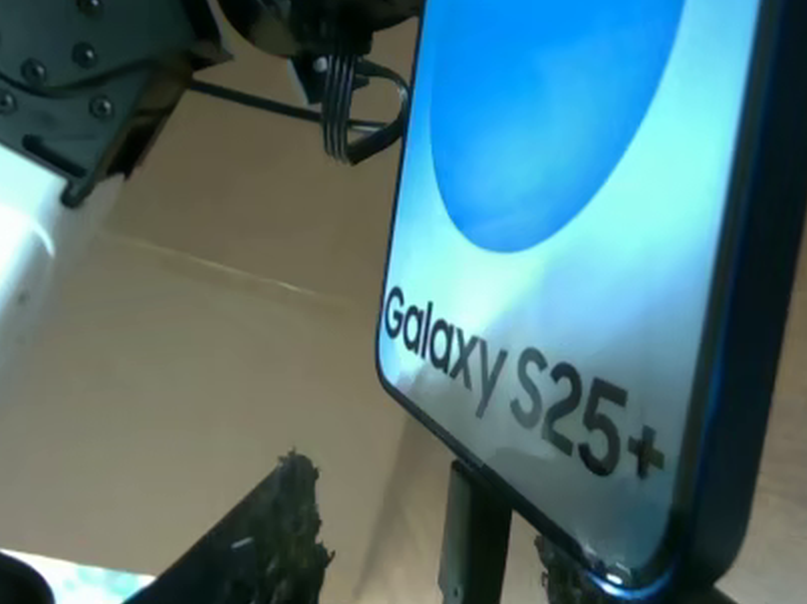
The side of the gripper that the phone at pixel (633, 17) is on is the right.
